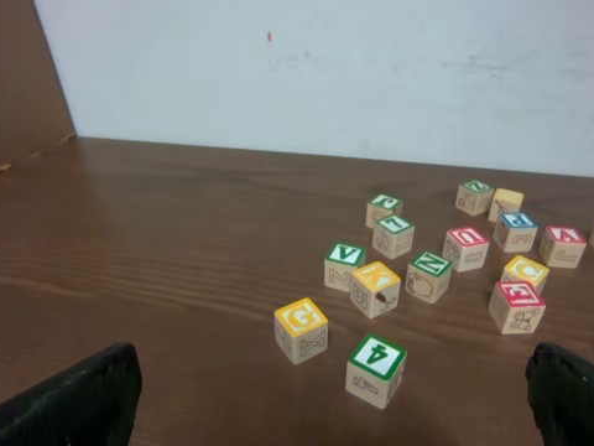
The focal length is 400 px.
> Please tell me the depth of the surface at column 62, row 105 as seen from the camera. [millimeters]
The camera is 686mm from the surface at column 62, row 105.
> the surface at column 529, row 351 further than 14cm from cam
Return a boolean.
true
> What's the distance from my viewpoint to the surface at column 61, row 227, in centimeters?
Estimated at 46.5cm.
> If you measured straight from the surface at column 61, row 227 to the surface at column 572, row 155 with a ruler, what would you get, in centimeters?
My estimate is 66.6cm.
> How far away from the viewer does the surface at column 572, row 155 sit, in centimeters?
About 54.0cm.
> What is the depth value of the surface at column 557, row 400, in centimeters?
Approximately 7.9cm.
